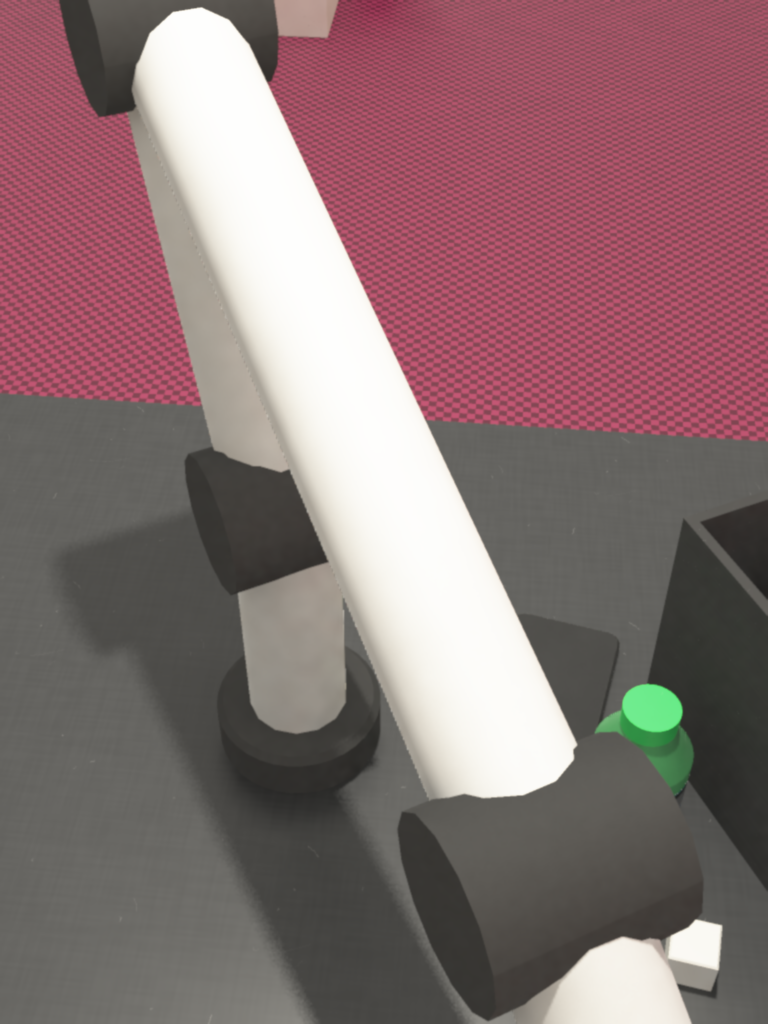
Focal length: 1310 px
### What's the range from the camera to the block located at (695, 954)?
about 67.4 centimeters

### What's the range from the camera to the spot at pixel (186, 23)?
about 56.4 centimeters

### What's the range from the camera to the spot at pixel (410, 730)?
about 47.0 centimeters

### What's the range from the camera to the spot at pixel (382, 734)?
about 80.4 centimeters

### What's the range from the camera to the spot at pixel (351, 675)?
about 79.2 centimeters

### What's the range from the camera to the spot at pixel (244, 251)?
about 52.6 centimeters

